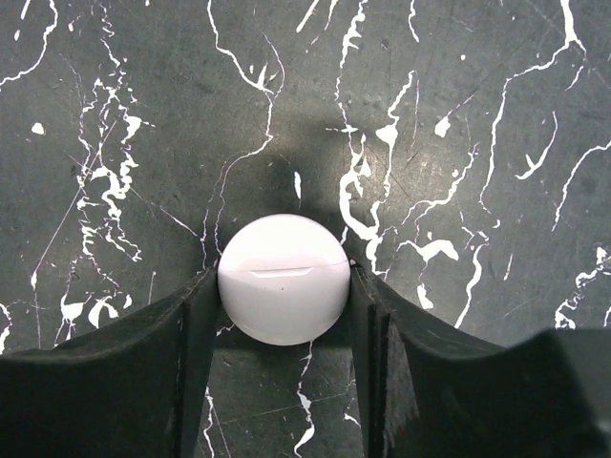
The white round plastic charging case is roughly 47mm across.
